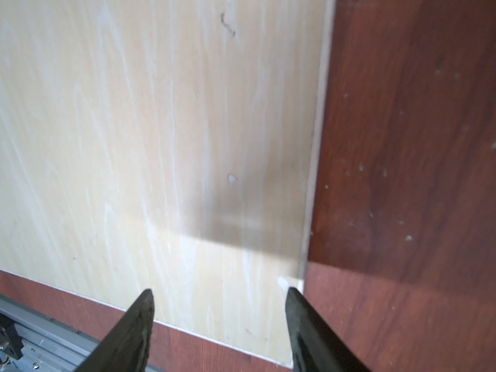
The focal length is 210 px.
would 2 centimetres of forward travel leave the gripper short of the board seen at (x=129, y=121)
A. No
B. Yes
B
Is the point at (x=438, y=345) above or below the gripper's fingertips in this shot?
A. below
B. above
A
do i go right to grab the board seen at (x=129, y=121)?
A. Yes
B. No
B
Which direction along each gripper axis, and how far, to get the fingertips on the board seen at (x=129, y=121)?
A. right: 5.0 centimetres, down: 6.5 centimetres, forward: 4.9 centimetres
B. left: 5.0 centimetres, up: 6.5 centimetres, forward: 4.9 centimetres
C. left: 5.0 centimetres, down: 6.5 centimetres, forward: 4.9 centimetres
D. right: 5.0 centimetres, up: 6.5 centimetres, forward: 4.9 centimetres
B
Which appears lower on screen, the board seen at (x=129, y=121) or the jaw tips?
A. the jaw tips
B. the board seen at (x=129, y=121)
A
